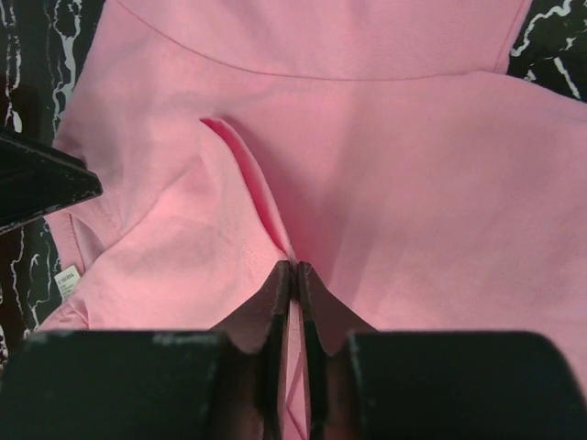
In comparison to the white size tag, how is the pink shirt at pixel (358, 139) placed relative to the camera: closer or farther?
Closer

On screen, must the pink shirt at pixel (358, 139) move down or up to reach the white size tag?
Down

I need the white size tag at the pink shirt at pixel (358, 139). Do I move it left or right in the picture?
Right

